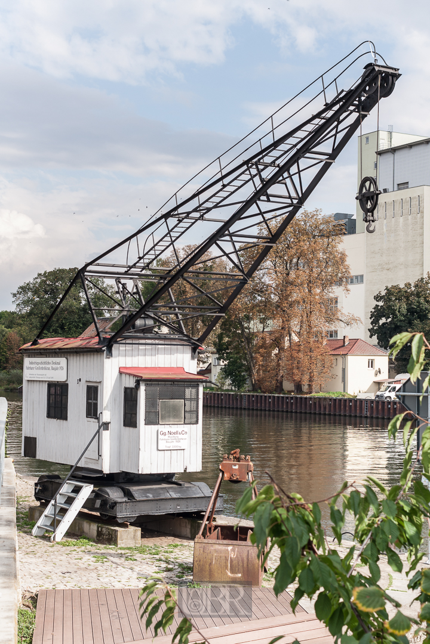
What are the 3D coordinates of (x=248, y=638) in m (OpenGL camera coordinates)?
(0.38, -3.53, -7.50)

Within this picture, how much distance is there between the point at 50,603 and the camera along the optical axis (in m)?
8.78

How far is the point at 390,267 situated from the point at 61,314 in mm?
37068

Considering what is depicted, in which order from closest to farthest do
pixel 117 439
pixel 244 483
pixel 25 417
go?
pixel 117 439
pixel 25 417
pixel 244 483

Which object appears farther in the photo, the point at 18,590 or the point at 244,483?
the point at 244,483

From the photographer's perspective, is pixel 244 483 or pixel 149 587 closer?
pixel 149 587

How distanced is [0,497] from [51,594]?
2.70 metres

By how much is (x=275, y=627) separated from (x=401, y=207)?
72.7 meters

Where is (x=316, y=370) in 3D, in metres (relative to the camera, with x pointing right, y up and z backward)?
(9.09, -4.32, -60.50)

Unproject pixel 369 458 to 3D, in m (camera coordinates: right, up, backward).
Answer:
(7.10, -6.28, -30.88)

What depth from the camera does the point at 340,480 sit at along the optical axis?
2492cm

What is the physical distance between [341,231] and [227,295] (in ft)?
40.1

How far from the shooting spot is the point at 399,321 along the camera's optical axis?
66.8 m

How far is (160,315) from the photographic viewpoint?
15.4m

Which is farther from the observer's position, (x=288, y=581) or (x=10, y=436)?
(x=10, y=436)

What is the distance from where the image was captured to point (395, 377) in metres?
68.4

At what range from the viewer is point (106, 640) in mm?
7504

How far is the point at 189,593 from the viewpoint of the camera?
9.55 m

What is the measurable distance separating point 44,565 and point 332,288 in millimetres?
54587

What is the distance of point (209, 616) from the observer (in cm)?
844

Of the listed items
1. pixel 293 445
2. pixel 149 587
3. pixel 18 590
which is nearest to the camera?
pixel 149 587

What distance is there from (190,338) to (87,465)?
3453 mm

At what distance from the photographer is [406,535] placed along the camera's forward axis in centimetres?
277
